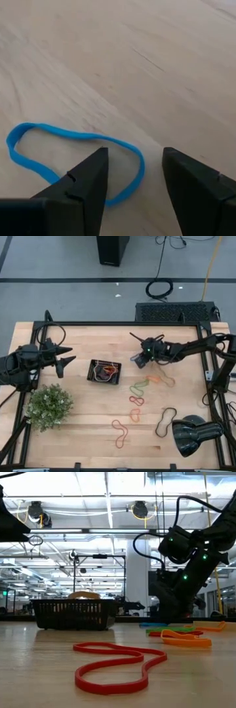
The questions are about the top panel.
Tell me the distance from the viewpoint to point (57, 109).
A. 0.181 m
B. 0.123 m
B.

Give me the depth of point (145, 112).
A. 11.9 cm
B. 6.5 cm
A.

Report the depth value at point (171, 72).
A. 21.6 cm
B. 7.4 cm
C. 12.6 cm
C.

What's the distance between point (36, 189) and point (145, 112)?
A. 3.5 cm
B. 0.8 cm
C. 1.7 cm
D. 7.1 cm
D.

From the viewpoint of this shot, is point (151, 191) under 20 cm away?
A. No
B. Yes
B.

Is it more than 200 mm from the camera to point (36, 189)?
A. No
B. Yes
A.

